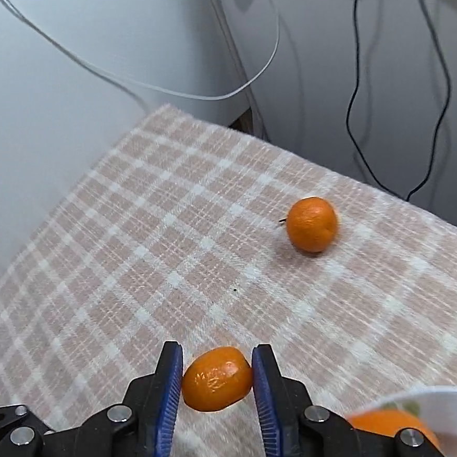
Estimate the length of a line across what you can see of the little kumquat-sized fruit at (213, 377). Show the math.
Physical size ≈ 2.3 cm
Endpoints: (202, 354), (228, 405)
Apparent size = sqrt((228 - 202)^2 + (405 - 354)^2) = 57 px
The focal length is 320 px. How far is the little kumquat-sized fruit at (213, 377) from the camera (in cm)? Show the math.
Depth = focal length * physical size / apparent size = 320 * 2.3 / 57 = 12.9 cm
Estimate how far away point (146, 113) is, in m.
0.40
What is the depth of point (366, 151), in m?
0.42
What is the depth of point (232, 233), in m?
0.26
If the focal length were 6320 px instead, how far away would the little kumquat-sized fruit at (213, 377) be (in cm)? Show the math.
Depth = focal length * physical size / apparent size = 6320 * 2.3 / 57 = 255.0 cm
